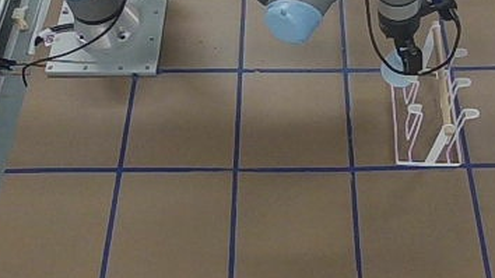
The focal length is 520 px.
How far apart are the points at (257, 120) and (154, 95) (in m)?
0.24
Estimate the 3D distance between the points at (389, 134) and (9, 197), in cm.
78.5
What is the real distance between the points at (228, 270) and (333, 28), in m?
0.60
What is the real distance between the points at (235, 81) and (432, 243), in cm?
53.6
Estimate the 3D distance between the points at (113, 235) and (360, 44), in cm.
67.4
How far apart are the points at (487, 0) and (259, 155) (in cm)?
68.4
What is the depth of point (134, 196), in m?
1.03
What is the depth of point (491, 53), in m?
1.19
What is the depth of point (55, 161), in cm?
107.0
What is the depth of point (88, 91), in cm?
115.2
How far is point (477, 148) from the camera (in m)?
1.08
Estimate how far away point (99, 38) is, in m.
1.16
